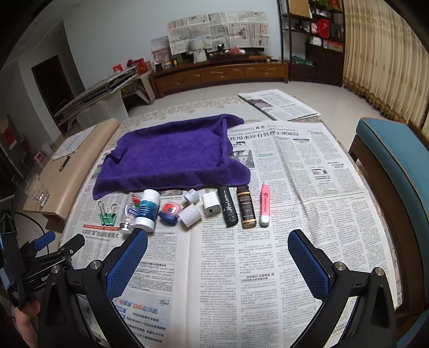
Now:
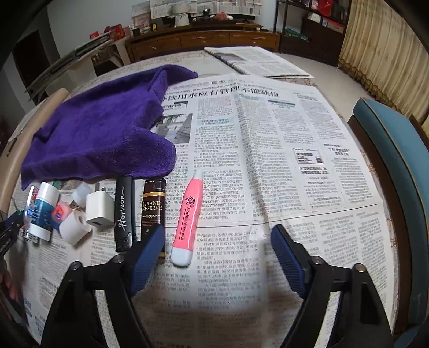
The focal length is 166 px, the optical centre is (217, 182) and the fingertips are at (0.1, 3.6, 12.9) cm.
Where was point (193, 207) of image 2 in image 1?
[267, 197]
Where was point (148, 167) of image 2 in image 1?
[235, 180]
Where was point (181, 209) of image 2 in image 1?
[260, 199]
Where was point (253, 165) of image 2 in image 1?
[291, 177]
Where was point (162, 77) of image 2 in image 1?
[225, 123]
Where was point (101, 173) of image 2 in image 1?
[203, 184]
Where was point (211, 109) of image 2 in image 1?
[261, 147]
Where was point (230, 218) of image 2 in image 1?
[284, 202]
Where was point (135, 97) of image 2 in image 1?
[204, 136]
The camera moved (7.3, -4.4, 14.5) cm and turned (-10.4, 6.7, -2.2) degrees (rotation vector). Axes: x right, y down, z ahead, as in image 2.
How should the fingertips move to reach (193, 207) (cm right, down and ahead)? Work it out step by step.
In image 1: (267, 197)
Lens distortion: too large to triangulate
Estimated depth ≈ 13.5 cm
Right of the camera = (x - centre x) · depth / focal length = (193 - 217) · 13.5 / 166 = -2.0 cm
Down from the camera = (y - centre y) · depth / focal length = (207 - 182) · 13.5 / 166 = 2.0 cm
From the fingertips = (right, down, depth) - fingertips = (-2.0, 2.0, 13.5) - (0.1, 3.6, 12.9) = (-2.1, -1.6, 0.6) cm
Between the fingers? maybe
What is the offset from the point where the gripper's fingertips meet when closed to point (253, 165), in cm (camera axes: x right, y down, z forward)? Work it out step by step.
In image 1: (291, 177)
Lens distortion: too large to triangulate
Estimated depth ≈ 16.5 cm
Right of the camera = (x - centre x) · depth / focal length = (253 - 217) · 16.5 / 166 = 3.6 cm
Down from the camera = (y - centre y) · depth / focal length = (165 - 182) · 16.5 / 166 = -1.7 cm
From the fingertips = (right, down, depth) - fingertips = (3.6, -1.7, 16.5) - (0.1, 3.6, 12.9) = (3.5, -5.3, 3.6) cm
Between the fingers? no
